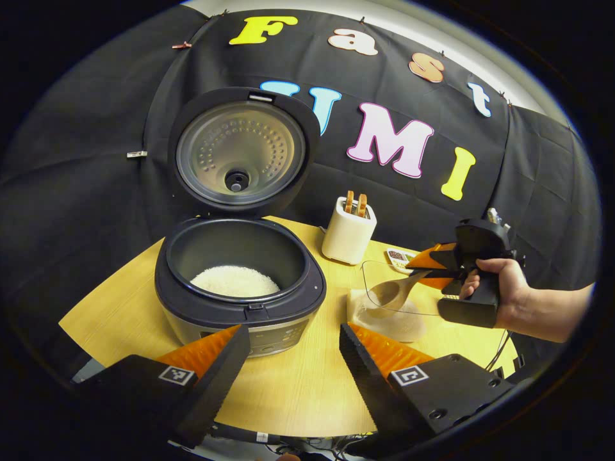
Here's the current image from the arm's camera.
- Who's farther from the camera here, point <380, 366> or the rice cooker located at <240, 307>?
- The rice cooker located at <240, 307>.
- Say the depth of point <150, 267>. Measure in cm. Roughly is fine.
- Roughly 34 cm.
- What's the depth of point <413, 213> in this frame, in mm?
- Roughly 852 mm.
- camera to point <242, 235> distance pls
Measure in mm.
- Roughly 350 mm.
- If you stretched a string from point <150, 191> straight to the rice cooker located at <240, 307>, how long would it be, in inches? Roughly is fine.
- Roughly 33 in.
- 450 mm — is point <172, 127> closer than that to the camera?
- Yep.
